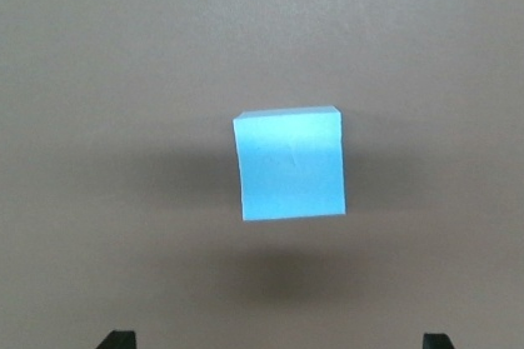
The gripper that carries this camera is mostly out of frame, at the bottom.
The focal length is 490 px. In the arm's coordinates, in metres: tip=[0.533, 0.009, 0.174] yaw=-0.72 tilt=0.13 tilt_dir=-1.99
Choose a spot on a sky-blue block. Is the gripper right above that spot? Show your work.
Sky-blue block: pixel (289, 148)
Where the gripper would land: (285, 220)
Offset right in the image ≈ 0.004 m
Offset up in the image ≈ 0.044 m
Image right, in the arm's axes = (cos(yaw), sin(yaw)) = (cos(-0.72), sin(-0.72)) = (0.752, -0.659)
Image up, in the arm's axes = (-sin(yaw), cos(yaw)) = (0.659, 0.752)
Move = offset right × image right + offset up × image up = 0.004 × (0.752, -0.659) + 0.044 × (0.659, 0.752) = (0.032, 0.030) m
Target = tip + move = (0.533, 0.009) + (0.032, 0.030) = (0.565, 0.039) m
Length of the move = √(0.032² + 0.030²) = 0.044 m
Lined up (within 0.02 m)? 0.044 ≥ 0.02, so no
